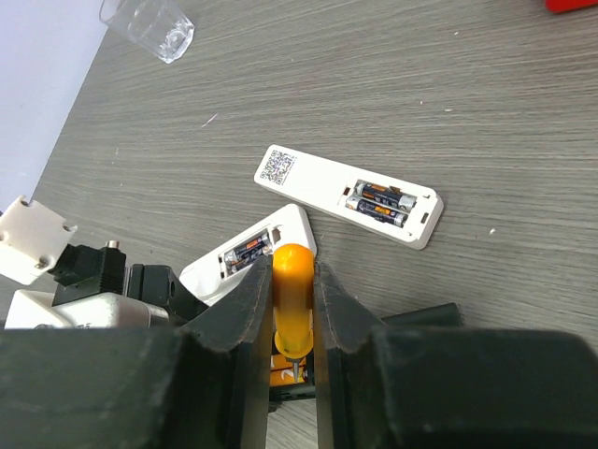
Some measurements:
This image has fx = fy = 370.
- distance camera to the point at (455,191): 23 cm
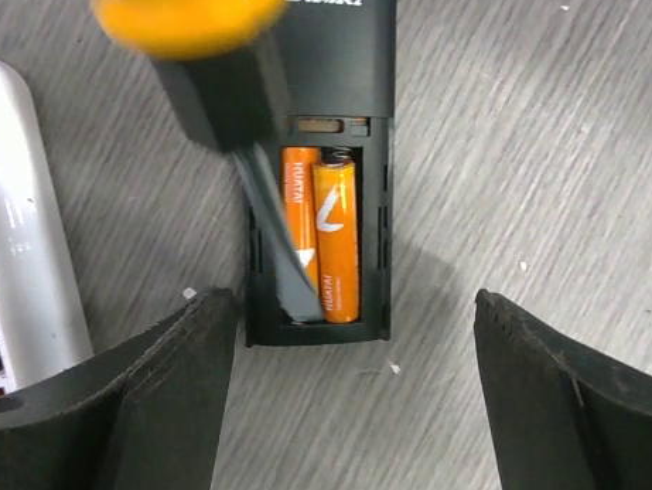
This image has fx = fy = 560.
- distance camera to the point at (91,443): 7 cm
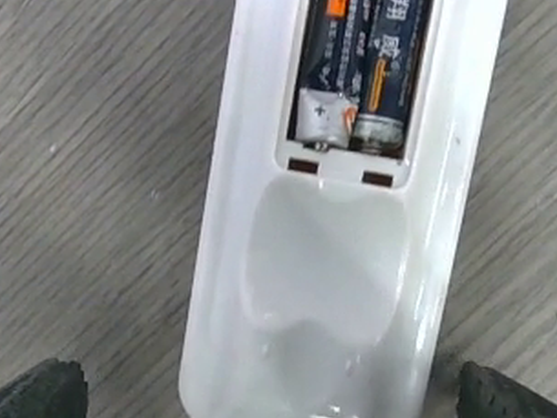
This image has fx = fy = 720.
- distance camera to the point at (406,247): 13 cm
